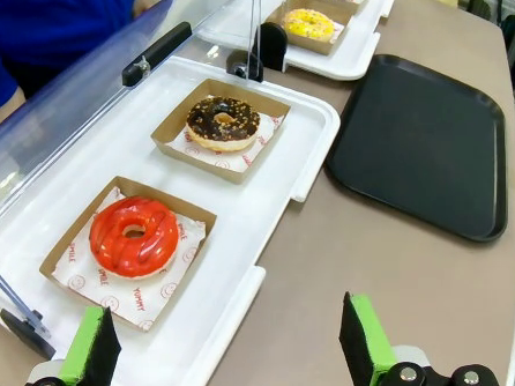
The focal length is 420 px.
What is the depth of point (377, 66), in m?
0.663
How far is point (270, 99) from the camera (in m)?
0.558
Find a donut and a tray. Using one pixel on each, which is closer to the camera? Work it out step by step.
Donut: pixel (141, 253), depth ≈ 40.1 cm
Tray: pixel (418, 148), depth ≈ 53.6 cm
Compare the depths: 40.1 < 53.6
Answer: donut
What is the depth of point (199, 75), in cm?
62.2
